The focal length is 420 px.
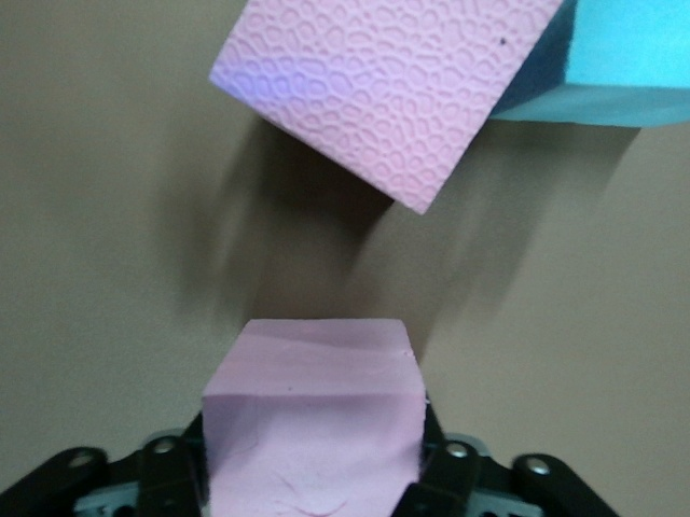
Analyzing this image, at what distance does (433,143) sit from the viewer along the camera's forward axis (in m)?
0.097

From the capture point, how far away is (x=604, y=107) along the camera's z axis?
0.124m

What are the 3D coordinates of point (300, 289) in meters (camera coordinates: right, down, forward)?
(-0.019, 0.011, 0.169)

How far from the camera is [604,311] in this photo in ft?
0.567

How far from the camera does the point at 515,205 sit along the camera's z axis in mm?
163

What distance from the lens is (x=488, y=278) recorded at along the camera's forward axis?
169mm

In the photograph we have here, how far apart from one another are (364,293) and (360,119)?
0.087 metres

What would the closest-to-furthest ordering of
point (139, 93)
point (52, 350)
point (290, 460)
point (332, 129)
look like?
point (332, 129) → point (290, 460) → point (139, 93) → point (52, 350)

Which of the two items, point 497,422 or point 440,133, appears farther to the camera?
point 497,422

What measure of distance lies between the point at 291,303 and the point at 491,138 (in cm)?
10.1

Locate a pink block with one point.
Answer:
(313, 409)

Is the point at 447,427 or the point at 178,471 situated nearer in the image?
the point at 178,471

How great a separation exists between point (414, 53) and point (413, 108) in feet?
0.038

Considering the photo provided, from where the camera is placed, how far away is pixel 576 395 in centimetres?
18.1

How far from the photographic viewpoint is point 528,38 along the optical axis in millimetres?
93

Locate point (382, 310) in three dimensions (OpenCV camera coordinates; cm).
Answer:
(1.4, 2.0, 17.2)

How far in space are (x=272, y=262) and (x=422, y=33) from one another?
0.334 ft

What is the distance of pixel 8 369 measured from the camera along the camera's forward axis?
17.6cm
